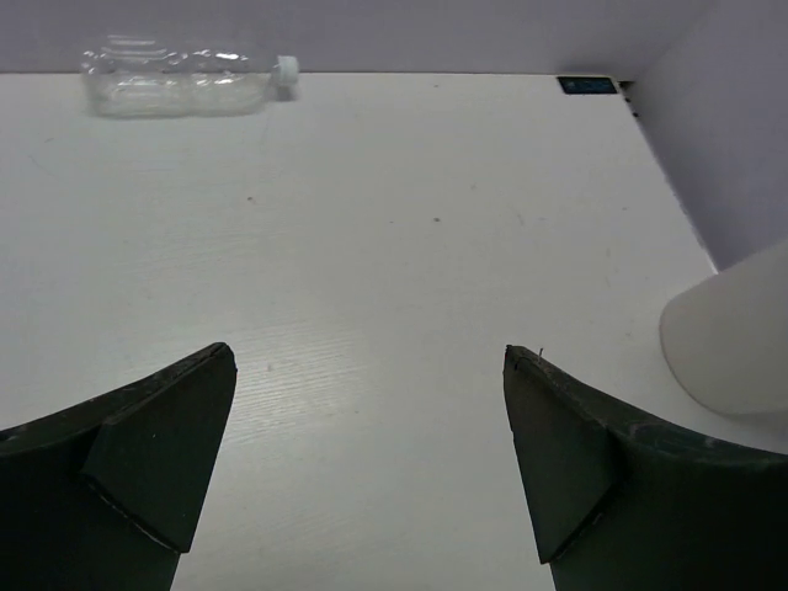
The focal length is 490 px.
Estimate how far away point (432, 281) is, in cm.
52.3
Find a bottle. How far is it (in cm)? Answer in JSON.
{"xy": [136, 76], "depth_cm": 50.1}
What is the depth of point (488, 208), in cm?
58.3
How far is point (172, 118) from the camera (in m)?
0.51
